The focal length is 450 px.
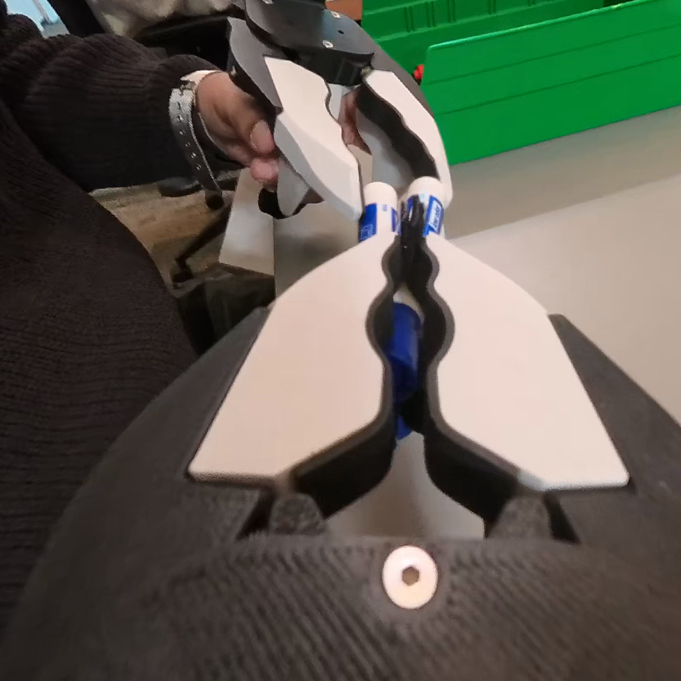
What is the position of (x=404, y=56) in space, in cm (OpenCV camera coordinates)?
(7.2, -31.3, 44.8)

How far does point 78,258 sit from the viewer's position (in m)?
0.30

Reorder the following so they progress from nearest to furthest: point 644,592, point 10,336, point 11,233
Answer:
point 644,592 → point 10,336 → point 11,233

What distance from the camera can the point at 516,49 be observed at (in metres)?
0.27

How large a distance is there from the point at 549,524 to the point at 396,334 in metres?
0.07

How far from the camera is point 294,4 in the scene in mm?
232

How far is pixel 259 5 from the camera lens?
22.0cm

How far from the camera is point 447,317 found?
94 mm

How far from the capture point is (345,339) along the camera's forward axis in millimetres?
91

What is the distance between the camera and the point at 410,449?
0.22m

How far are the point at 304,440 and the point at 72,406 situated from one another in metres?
0.20

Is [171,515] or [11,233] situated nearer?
[171,515]

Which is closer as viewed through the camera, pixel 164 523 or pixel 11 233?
pixel 164 523

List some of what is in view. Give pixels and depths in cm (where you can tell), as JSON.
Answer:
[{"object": "watch strap", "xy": [185, 127], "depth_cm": 31.4}, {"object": "markers", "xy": [401, 355]}]

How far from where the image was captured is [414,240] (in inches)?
5.31

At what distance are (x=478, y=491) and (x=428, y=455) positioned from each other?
0.01 metres

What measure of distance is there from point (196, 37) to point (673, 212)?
0.92 m

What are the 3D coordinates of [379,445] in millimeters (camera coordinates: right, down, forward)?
(7, 16, 76)
